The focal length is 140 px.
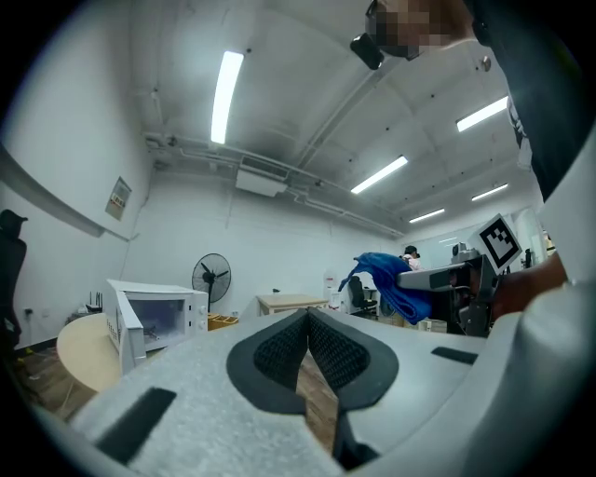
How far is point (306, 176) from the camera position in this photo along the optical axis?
312.2 centimetres

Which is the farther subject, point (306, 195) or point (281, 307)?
point (306, 195)

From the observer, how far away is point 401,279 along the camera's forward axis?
0.176 meters

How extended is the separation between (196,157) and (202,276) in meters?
2.126

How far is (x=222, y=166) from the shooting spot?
2.606m

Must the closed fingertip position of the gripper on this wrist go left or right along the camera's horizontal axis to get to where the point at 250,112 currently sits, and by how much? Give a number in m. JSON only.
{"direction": "left", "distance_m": 0.837}

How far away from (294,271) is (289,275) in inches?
6.11

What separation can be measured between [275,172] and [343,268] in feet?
9.649

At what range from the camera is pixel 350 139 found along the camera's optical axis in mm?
2348

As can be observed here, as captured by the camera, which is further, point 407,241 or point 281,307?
point 407,241

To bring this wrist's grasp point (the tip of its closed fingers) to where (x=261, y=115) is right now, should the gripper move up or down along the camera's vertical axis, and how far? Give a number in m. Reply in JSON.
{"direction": "up", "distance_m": 2.021}

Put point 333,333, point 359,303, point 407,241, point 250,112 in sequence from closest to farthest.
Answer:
point 333,333 < point 250,112 < point 359,303 < point 407,241

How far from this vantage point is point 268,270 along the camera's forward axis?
277.0cm

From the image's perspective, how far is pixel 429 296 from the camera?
0.493 ft

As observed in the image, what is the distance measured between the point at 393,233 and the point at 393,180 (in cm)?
241.4

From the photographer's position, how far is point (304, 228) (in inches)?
136.40

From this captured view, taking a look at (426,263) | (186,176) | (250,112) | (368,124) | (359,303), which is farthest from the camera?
(426,263)

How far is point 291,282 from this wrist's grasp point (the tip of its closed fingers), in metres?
2.993

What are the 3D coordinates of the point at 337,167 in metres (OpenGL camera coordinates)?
(0.838, 1.708, -3.123)

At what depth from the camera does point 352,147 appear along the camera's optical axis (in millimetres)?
2541

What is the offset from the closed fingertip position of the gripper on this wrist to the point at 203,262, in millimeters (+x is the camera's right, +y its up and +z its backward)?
(-1448, -294, -1685)

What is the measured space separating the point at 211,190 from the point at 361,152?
325.2 centimetres

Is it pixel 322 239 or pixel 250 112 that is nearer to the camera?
pixel 250 112

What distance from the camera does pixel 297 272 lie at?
10.115ft

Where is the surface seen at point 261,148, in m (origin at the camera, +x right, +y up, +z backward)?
(-0.814, 1.773, -2.451)

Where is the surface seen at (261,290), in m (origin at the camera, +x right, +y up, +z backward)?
(-0.805, -1.012, -2.602)

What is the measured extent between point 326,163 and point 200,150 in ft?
8.558
